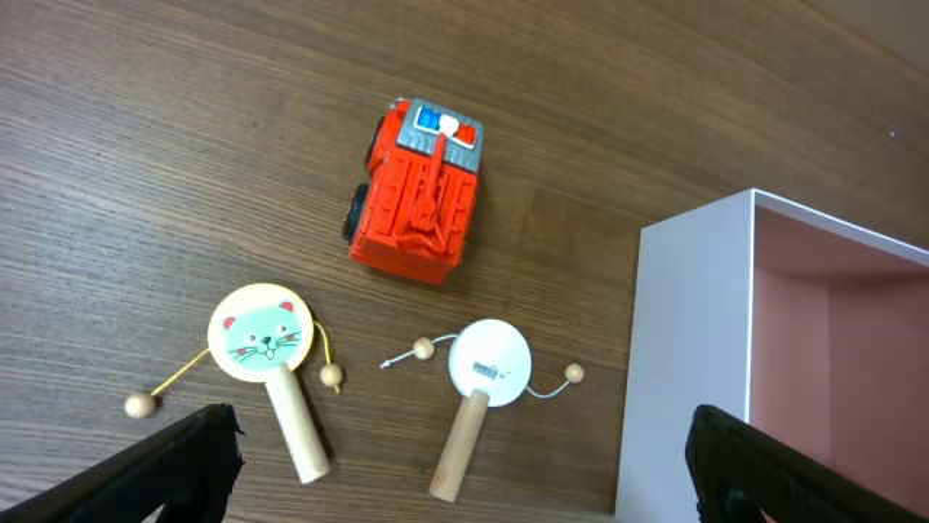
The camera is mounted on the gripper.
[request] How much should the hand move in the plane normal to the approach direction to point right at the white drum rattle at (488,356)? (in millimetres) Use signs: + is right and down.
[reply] (14, 96)
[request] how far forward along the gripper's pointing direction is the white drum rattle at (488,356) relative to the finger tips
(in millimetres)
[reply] 150
